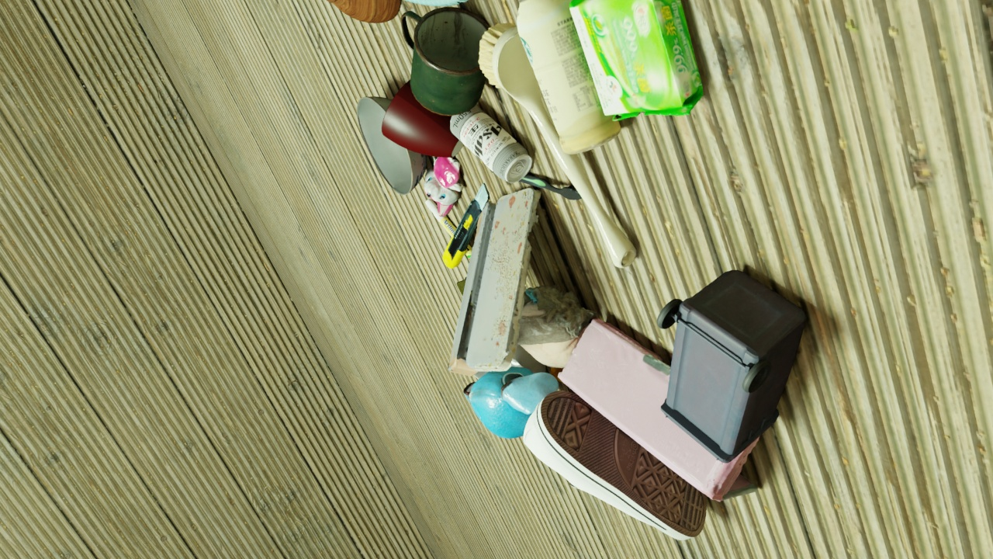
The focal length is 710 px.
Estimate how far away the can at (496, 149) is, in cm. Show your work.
Edges: (455, 115), (524, 177)
Actual span parallel to the image plane ≈ 10.7 cm
Apparent span = √((524 − 455)² + (177 − 115)²) = 93 px
Distance = focal length × actual span ÷ apparent span = 710 × 10.7 ÷ 93 = 81.7 cm
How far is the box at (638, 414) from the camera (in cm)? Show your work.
Edges: (576, 344), (740, 474)
Actual span parallel to the image plane ≈ 23.5 cm
Apparent span = √((740 − 576)² + (474 − 344)²) = 209 px
Distance = focal length × actual span ÷ apparent span = 710 × 23.5 ÷ 209 = 79.8 cm
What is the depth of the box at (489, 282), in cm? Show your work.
Edges: (515, 191), (482, 373)
Actual span parallel to the image plane ≈ 22.1 cm
Apparent span = √((515 − 482)² + (373 − 191)²) = 185 px
Distance = focal length × actual span ÷ apparent span = 710 × 22.1 ÷ 185 = 84.8 cm
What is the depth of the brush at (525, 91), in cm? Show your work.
Edges: (488, 29), (616, 266)
Actual span parallel to the image plane ≈ 26.7 cm
Apparent span = √((616 − 488)² + (266 − 29)²) = 269 px
Distance = focal length × actual span ÷ apparent span = 710 × 26.7 ÷ 269 = 70.5 cm
